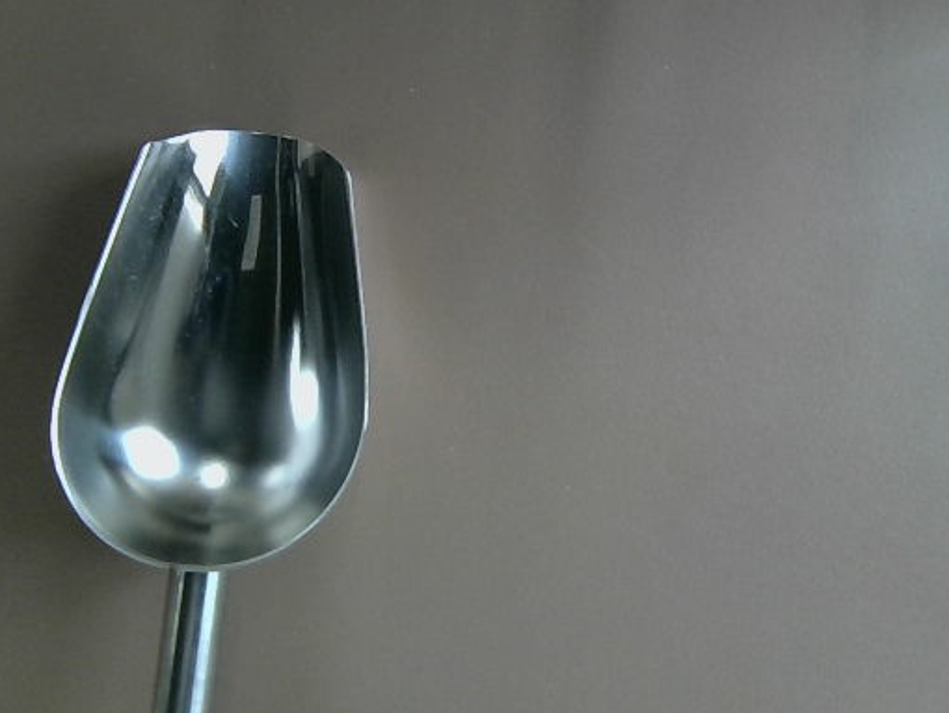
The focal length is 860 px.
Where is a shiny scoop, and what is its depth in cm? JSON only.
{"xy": [224, 378], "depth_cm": 28.7}
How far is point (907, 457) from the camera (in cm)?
33.9
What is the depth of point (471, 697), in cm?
32.5
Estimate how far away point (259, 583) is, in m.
0.316
